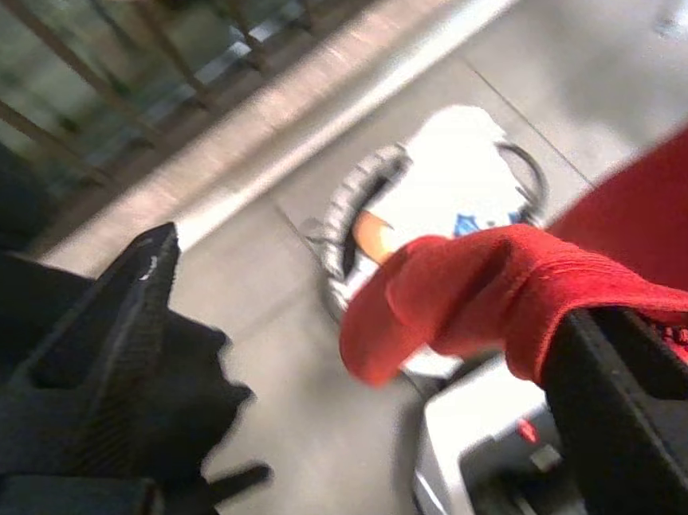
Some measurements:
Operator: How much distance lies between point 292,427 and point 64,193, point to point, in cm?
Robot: 70.0 cm
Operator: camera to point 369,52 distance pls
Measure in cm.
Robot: Around 107.6 cm.
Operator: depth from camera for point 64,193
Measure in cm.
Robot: 100.1 cm from the camera.
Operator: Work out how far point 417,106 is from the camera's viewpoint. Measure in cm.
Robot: Estimated at 131.6 cm.
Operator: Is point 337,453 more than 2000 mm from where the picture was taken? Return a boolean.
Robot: false
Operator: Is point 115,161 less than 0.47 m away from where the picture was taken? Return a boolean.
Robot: false
